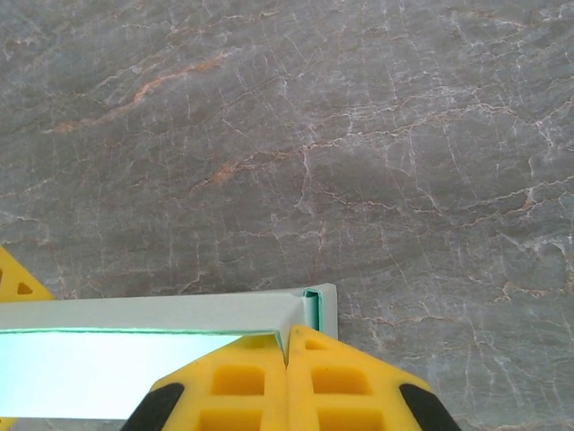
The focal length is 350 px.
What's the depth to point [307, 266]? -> About 8.8 in.
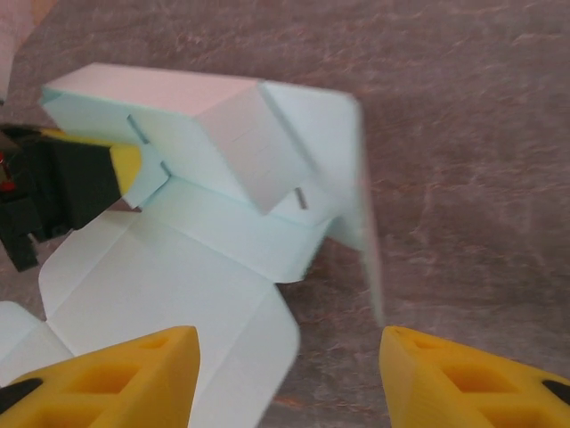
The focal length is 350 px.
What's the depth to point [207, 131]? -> About 5.1 in.
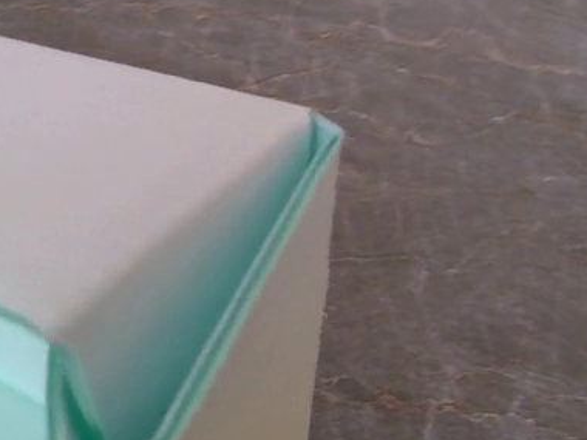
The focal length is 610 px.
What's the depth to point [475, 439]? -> About 9.3 in.
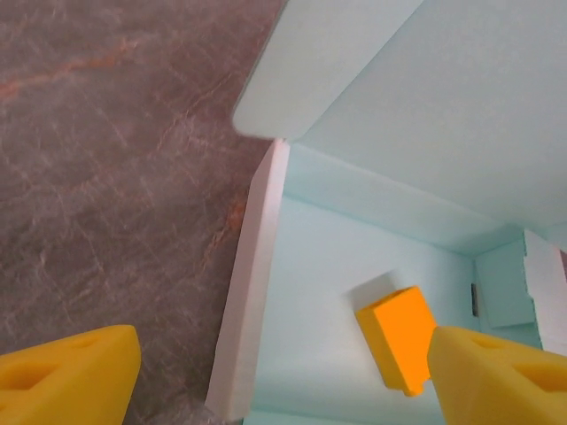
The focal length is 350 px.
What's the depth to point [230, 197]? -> About 6.7 in.
